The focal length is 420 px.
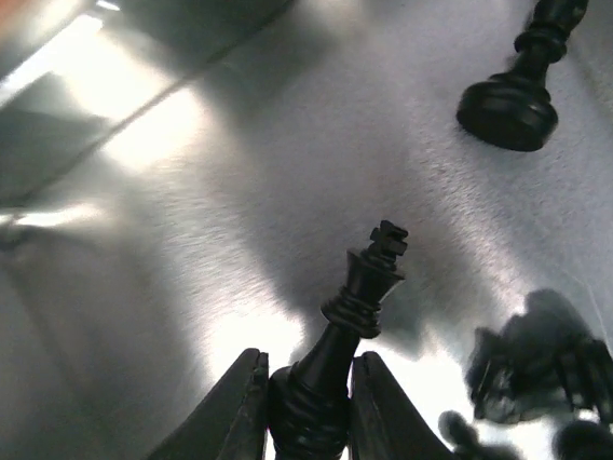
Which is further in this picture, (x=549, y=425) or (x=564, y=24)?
(x=549, y=425)

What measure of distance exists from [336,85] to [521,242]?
6.0cm

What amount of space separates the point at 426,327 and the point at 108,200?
0.320 feet

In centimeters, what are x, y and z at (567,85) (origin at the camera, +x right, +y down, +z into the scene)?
(6.0, -3.3, 9.5)

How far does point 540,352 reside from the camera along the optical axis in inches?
3.96

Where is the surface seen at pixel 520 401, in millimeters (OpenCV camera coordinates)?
(49, 39, 95)

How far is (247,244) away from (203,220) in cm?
1.5

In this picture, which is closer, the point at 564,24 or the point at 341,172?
the point at 564,24

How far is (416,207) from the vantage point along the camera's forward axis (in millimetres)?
106

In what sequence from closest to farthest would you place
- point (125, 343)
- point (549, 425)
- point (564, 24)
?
point (564, 24), point (549, 425), point (125, 343)

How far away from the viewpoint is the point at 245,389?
68 millimetres

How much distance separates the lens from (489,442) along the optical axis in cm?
10.8

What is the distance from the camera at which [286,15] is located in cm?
10.6

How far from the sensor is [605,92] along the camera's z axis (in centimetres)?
9.3

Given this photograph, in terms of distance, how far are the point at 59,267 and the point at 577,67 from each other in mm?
152

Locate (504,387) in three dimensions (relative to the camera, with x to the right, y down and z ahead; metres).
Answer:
(0.045, 0.036, 0.096)

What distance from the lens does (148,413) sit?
131 mm

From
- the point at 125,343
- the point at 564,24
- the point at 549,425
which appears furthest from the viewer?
the point at 125,343

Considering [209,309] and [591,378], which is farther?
[209,309]

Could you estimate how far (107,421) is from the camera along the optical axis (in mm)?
134

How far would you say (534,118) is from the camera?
8.1 cm

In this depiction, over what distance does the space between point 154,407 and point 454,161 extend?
4.44 inches

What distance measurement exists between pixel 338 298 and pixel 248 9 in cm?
6.9
